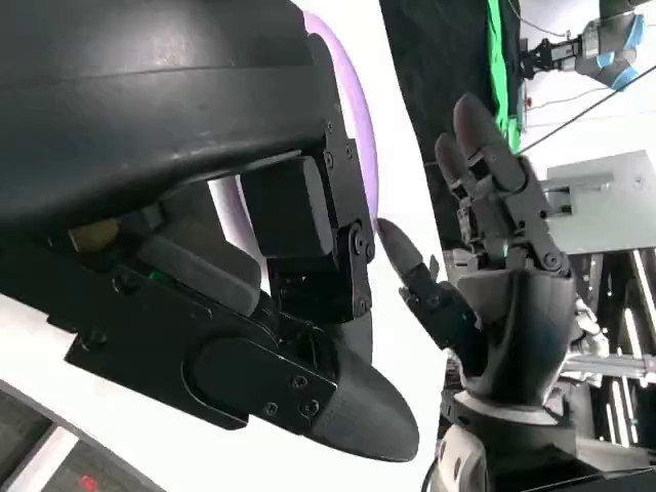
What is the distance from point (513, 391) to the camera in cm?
19.3

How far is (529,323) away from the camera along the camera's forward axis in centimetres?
18.1

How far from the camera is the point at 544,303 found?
18.0 cm

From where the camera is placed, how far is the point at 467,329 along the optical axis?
0.22m

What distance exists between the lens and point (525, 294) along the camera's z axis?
182 millimetres

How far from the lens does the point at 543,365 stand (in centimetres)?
18.6
